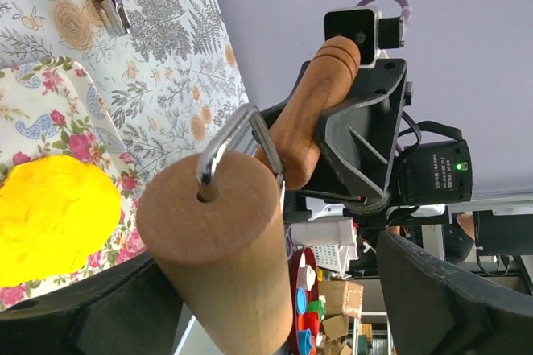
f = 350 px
> If y coordinates were measured upward from the bottom edge of the photo, which of the wooden handle @ (324, 84) or the dough @ (35, 224) would have the larger y?
the wooden handle
> Which side of the wooden handle @ (324, 84), left or right in the image, would need padding to protect it from a sideways knock against the dough @ (35, 224)?
left
> If someone at the camera is told to take the rightmost of the two, which do they pick, the dough @ (35, 224) or the wooden handle @ (324, 84)?
the wooden handle
> For a grab at the centre of this view, which way should the robot correct to get the tray @ (28, 113), left or right?
left
